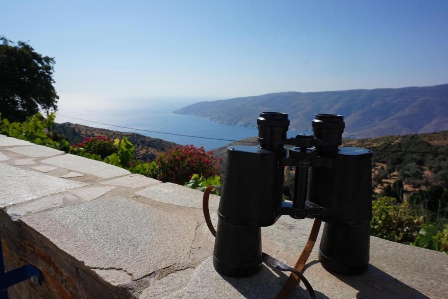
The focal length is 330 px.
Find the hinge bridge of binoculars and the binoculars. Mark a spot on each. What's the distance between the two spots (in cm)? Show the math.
Hinge bridge of binoculars: at (305, 159), depth ~ 37.9 cm
Binoculars: at (313, 195), depth ~ 41.6 cm
Offset in the image plane ~ 5.0 cm
Depth offset = 41.6 - 37.9 = 3.7 cm
Distance = sqrt(offset in the image plane**2 + depth offset**2) = sqrt(5.0**2 + 3.7**2) = 6.2 cm
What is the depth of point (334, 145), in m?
0.393
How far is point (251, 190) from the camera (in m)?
0.378
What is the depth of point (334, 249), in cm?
41.9
